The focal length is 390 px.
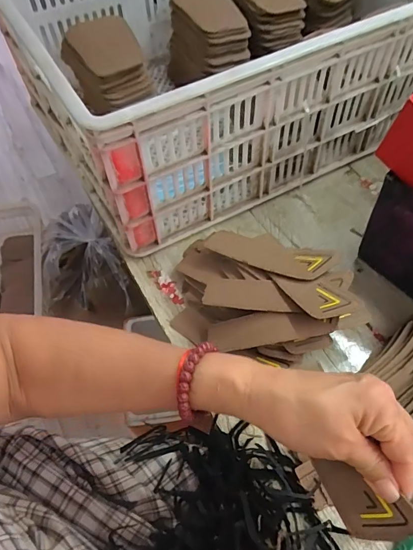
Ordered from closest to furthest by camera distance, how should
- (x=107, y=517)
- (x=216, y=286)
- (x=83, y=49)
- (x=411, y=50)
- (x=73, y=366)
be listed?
(x=73, y=366) → (x=107, y=517) → (x=216, y=286) → (x=411, y=50) → (x=83, y=49)

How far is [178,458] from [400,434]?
0.818 ft

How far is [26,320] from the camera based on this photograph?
0.303 m

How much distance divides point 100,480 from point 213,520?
0.120 m

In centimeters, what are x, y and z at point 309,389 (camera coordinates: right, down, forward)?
(6.2, 7.2, 22.4)

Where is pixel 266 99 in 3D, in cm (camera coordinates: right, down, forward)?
(6.9, -18.2, 49.6)

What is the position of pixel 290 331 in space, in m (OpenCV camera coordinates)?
(0.089, 0.067, 0.408)

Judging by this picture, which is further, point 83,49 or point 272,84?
point 83,49

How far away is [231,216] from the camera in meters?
0.587

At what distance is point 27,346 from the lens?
0.284 meters

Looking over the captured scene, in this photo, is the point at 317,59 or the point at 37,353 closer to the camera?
the point at 37,353

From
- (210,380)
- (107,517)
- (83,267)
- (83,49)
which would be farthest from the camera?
(83,267)

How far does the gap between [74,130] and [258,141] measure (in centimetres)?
22.2

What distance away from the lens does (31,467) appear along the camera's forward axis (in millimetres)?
362

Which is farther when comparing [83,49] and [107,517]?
[83,49]

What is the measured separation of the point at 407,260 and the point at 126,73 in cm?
48.7

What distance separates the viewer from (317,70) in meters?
0.508

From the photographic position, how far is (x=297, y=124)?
56.6cm

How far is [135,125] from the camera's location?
420 mm

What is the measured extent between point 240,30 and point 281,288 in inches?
18.83

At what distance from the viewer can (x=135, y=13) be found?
83.6cm

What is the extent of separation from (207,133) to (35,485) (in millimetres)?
414

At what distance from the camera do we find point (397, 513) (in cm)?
21.0
